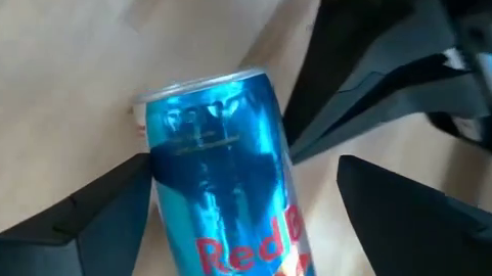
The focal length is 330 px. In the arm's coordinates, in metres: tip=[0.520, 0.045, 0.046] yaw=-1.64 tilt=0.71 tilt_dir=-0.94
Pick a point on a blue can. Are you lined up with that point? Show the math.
Blue can: at (217, 140)
Spot straight below the gripper: (254, 167)
Error right in the image ~ -0.018 m
Error up in the image ~ 0.010 m
Image right, in the arm's axes = (cos(yaw), sin(yaw)) = (cos(-1.64), sin(-1.64)) = (-0.069, -0.998)
Image up, in the arm's axes = (-sin(yaw), cos(yaw)) = (0.998, -0.069)
Move = error right * image right + error up * image up = -0.018 * (-0.069, -0.998) + 0.010 * (0.998, -0.069) = (0.011, 0.017) m
Goal = tip + move = (0.520, 0.045) + (0.011, 0.017) = (0.531, 0.062) m
Length of the move = sqrt(0.011**2 + 0.017**2) = 0.02025 m
Lined up (within 0.02 m)? 0.02025 >= 0.02, so no
